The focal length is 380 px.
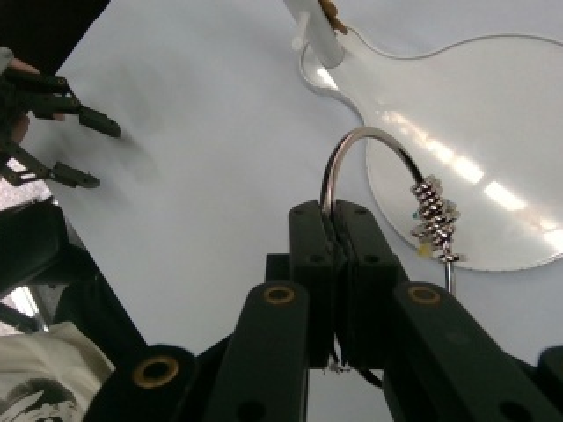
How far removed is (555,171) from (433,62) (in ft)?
0.378

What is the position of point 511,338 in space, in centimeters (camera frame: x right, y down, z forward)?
(15.3, 8.5, 24.8)

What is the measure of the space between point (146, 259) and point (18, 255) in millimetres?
267

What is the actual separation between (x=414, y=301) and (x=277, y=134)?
0.287m

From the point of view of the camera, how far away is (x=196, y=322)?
352 millimetres

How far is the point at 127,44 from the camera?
1.432ft

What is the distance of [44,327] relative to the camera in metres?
1.326

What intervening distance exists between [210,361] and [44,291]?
5.205 ft

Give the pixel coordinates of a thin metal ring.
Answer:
(363, 148)

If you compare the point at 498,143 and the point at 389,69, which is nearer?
the point at 498,143

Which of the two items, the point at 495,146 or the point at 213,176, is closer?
the point at 495,146

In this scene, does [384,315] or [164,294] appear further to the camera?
[164,294]

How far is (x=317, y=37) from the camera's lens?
0.910 ft

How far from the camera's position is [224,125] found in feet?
1.206

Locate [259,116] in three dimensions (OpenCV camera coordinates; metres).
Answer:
(-0.020, -0.087, 0.353)

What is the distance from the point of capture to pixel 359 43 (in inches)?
12.25

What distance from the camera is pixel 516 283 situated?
251mm

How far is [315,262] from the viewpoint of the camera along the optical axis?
80mm
